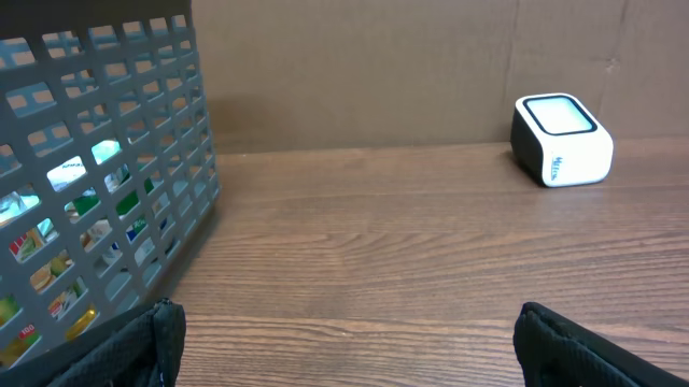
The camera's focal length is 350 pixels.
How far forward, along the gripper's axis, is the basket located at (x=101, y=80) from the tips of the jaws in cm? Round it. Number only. 17
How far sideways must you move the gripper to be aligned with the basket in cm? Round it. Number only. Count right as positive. -16
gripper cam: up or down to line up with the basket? up
